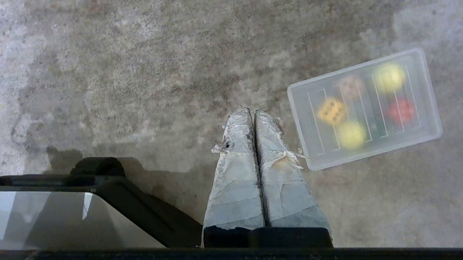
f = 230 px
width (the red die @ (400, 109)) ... 49 mm.
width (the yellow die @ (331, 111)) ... 52 mm.
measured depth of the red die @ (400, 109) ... 485 mm.
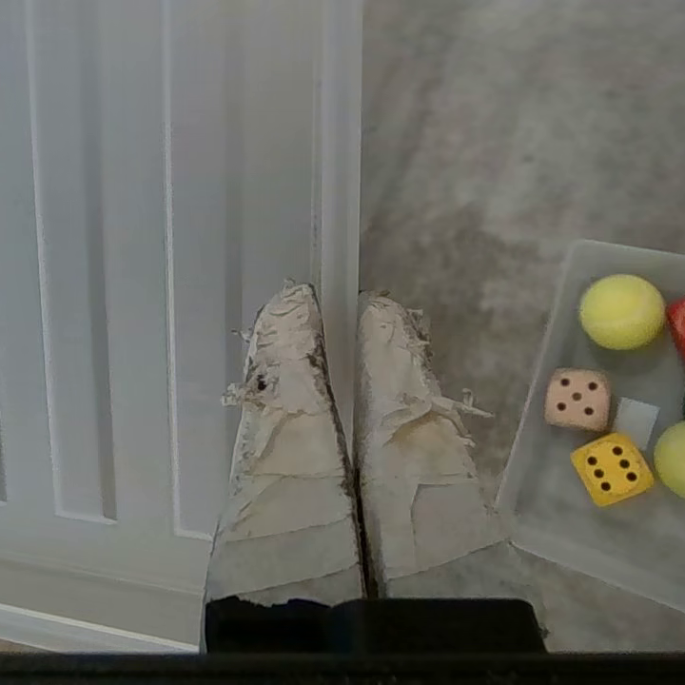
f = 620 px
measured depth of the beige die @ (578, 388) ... 539 mm.
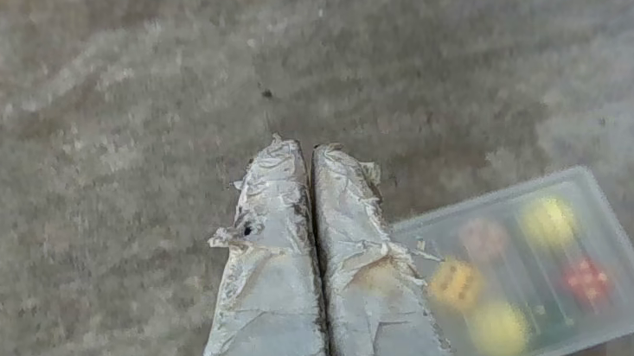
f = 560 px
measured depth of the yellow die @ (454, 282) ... 629 mm.
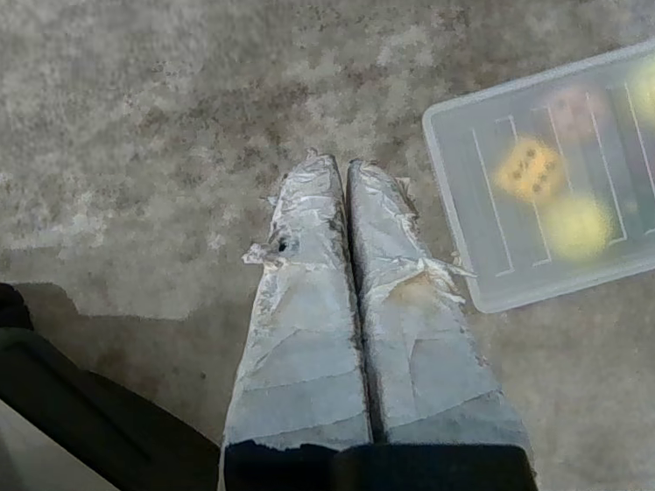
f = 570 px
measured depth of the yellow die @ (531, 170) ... 500 mm.
